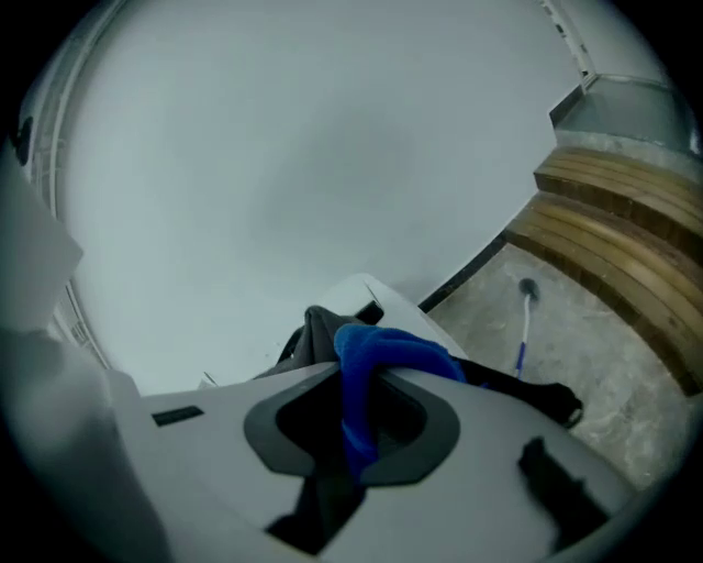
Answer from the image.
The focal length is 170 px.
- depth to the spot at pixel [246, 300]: 25.5 in
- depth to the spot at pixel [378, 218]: 21.4 in
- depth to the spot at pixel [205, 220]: 17.9 in
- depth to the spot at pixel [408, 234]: 23.1 in
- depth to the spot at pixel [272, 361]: 34.4 in
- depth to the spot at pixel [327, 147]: 16.1 in
